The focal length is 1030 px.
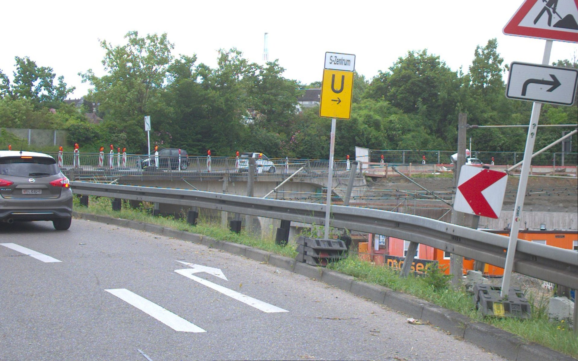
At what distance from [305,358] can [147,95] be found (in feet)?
240

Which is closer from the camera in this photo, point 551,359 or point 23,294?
point 551,359

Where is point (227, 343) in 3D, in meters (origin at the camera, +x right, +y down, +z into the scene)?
(-0.49, 1.36, 8.46)

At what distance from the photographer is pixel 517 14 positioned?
9.02 m

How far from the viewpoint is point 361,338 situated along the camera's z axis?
8.66 meters

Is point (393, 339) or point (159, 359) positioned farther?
point (393, 339)

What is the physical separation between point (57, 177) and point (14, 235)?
4.30ft

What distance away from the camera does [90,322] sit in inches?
370

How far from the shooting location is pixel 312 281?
12.6m

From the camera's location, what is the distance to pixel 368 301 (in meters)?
10.9

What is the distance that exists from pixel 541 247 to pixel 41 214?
161ft

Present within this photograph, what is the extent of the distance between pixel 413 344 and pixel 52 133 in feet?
228

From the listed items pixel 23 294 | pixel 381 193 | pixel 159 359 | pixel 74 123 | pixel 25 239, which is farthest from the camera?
pixel 74 123

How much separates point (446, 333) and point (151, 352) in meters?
2.56

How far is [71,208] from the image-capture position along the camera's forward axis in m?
18.9

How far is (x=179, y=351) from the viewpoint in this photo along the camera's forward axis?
8115 millimetres

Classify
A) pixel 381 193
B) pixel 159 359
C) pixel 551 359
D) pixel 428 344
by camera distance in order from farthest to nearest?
1. pixel 381 193
2. pixel 428 344
3. pixel 159 359
4. pixel 551 359

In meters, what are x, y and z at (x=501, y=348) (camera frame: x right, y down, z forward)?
(1.65, 1.32, 7.96)

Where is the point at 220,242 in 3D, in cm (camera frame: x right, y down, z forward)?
(-107, 104, 1652)

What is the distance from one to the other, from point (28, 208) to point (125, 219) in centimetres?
335

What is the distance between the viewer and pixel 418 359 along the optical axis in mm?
7788

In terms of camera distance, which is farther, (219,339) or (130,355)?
(219,339)

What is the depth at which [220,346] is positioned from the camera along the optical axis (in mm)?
8259
